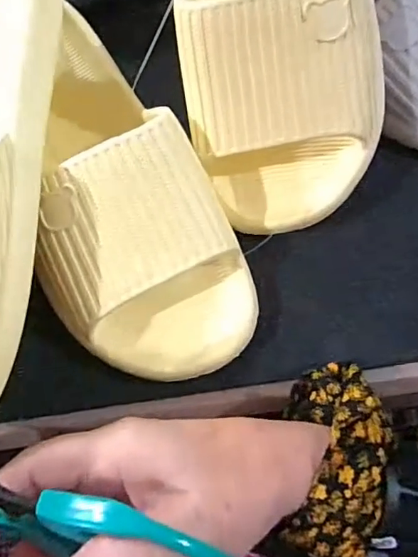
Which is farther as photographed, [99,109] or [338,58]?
[99,109]

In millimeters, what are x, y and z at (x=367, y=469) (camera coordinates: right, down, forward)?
(68, 81, 238)

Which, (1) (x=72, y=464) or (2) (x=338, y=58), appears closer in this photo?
(1) (x=72, y=464)

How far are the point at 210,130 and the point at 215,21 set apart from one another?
0.05 meters

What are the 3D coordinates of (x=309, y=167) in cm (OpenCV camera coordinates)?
(5.6, -6.4, 28.2)

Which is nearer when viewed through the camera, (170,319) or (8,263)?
(8,263)

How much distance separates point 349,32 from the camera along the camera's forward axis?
0.778 feet

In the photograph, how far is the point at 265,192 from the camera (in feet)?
0.94

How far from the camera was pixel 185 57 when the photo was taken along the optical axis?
23.9 cm

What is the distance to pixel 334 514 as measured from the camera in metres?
0.23

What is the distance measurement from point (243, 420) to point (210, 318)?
0.183 feet

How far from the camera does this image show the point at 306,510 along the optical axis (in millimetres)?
231

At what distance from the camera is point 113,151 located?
0.23 metres

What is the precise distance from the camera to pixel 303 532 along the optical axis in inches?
9.20

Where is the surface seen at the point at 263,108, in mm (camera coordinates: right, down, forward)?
(27, -86, 245)

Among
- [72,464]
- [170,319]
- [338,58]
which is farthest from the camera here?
[170,319]

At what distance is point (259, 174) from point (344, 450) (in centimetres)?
14.8

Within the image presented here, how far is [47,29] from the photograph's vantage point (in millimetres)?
224

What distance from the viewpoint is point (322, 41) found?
0.763 feet

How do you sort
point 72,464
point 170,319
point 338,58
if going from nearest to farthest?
point 72,464, point 338,58, point 170,319

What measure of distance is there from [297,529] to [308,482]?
0.02 meters

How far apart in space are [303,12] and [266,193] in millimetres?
99

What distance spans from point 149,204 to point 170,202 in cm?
1.1
